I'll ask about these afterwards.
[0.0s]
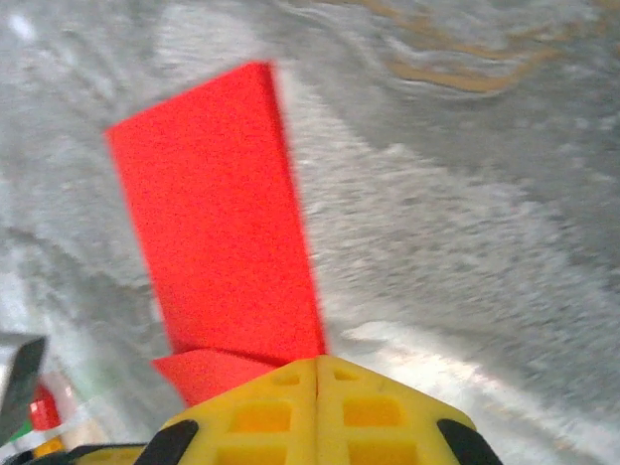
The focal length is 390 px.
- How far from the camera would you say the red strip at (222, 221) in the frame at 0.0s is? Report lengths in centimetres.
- Depth: 14.2 centimetres.
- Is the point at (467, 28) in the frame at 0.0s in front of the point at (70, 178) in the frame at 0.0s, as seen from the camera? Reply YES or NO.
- YES
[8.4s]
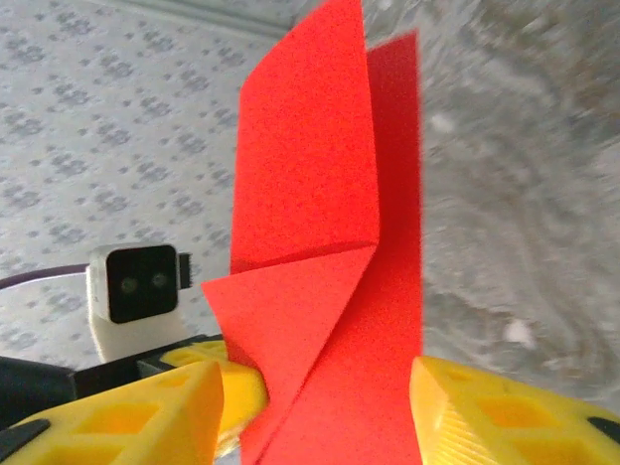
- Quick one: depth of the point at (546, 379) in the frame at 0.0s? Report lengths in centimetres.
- Its depth is about 8.4 centimetres.
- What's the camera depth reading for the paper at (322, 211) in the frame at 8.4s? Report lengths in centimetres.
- Somewhere near 14.6 centimetres.
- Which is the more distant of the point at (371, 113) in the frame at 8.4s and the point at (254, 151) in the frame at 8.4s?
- The point at (254, 151) in the frame at 8.4s, I'd say.
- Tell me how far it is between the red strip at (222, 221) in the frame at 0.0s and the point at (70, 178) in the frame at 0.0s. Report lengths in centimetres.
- I'd say 13.6 centimetres.
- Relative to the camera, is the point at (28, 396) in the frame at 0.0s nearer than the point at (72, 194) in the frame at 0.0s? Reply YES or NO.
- YES
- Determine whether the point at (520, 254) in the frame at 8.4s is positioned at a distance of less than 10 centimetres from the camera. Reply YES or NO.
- NO
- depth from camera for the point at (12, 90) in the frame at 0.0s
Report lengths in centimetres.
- I'd estimate 25.1 centimetres.
